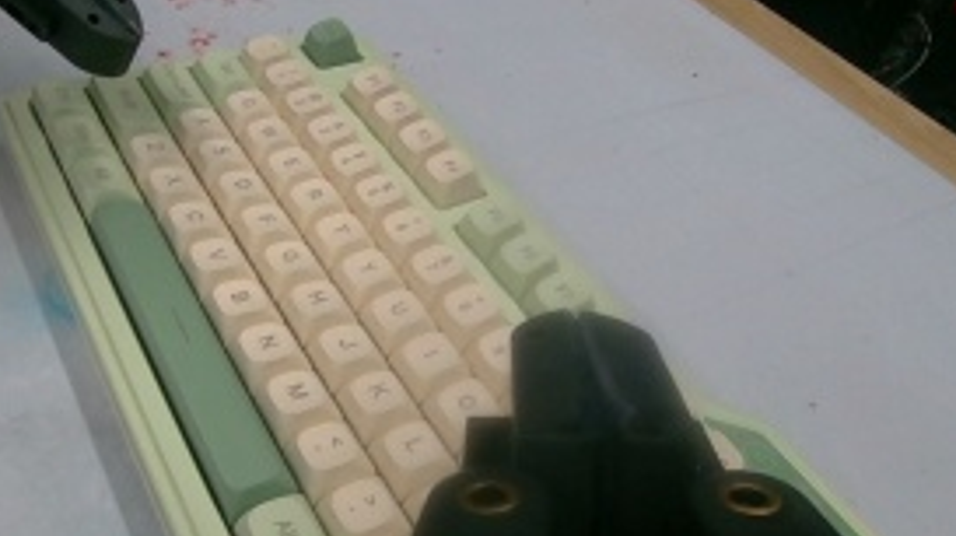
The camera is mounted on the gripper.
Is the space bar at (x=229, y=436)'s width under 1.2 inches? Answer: yes
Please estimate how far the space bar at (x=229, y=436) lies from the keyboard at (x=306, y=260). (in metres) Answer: My estimate is 0.063 metres.
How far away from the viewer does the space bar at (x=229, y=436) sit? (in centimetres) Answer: Roughly 18.9 centimetres from the viewpoint.
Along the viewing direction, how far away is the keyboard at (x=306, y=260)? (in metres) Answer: The keyboard at (x=306, y=260) sits about 0.229 metres away.
